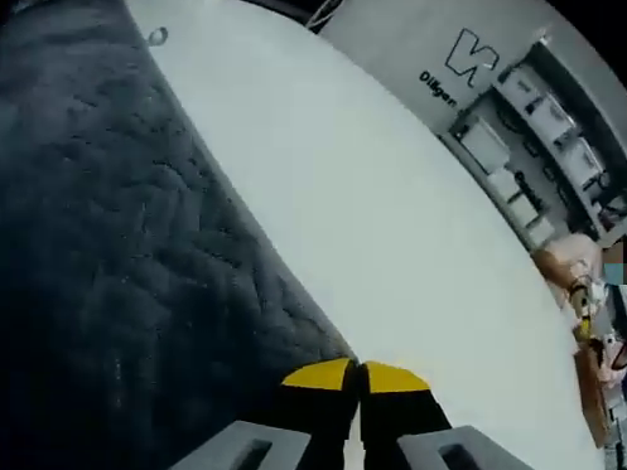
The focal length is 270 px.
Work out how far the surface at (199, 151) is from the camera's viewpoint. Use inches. 5.8 inches
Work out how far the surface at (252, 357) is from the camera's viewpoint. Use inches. 3.7 inches
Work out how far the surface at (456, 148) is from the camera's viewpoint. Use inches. 69.0 inches
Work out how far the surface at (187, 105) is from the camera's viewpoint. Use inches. 6.7 inches
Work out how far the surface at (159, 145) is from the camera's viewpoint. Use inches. 5.1 inches
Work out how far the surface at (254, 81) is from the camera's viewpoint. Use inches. 10.2 inches
